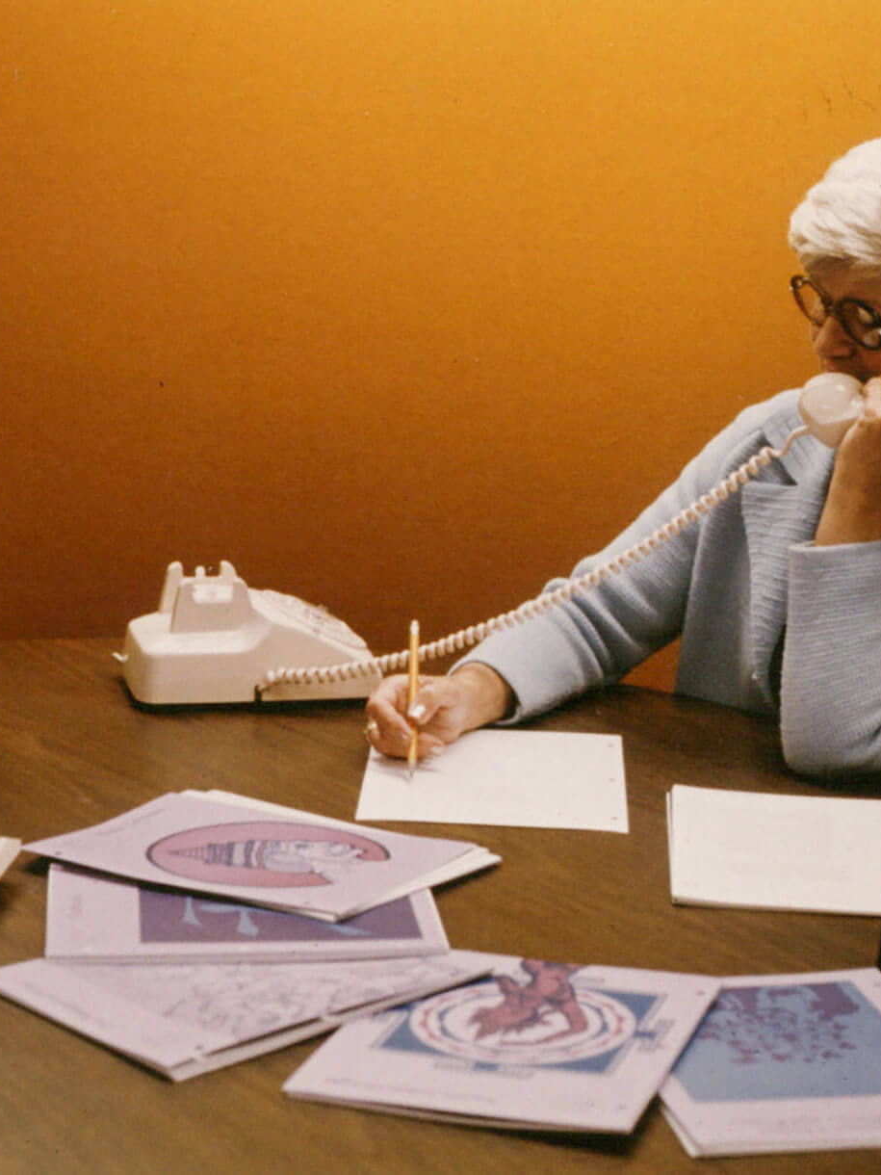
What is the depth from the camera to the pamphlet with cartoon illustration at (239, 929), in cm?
116.0
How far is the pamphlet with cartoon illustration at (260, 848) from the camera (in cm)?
128.6
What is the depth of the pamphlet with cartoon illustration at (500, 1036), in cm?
100.6
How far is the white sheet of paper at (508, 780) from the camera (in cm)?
149.6
